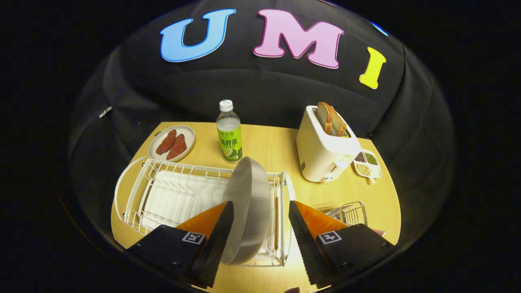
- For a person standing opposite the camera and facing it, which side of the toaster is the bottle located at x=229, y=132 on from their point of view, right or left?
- right
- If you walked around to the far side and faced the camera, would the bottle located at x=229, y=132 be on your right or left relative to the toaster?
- right
